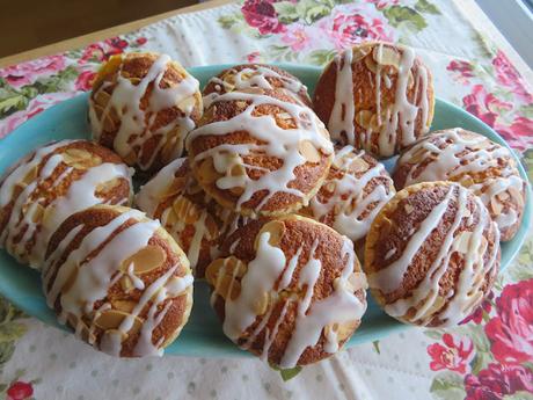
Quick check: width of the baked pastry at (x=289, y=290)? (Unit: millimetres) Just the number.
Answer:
74
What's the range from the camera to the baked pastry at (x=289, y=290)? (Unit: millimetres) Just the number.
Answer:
407
